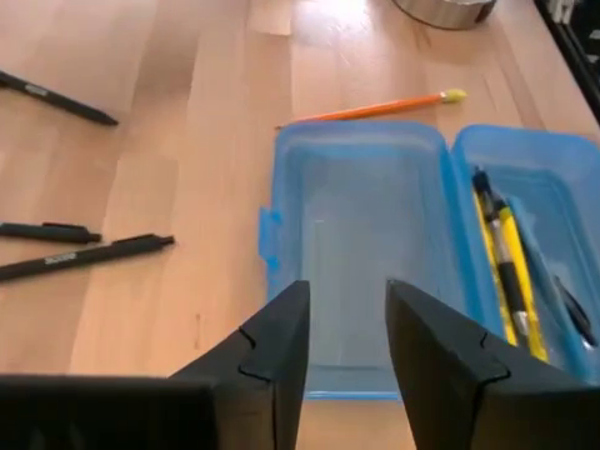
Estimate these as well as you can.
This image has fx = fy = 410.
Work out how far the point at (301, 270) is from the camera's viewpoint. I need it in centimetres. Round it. 29 cm
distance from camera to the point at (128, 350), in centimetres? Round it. 25 cm
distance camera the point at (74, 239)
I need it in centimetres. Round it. 28 cm
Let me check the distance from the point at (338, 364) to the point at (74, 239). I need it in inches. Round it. 8 in
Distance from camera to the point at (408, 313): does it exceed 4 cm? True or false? true
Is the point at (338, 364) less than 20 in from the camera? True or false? true
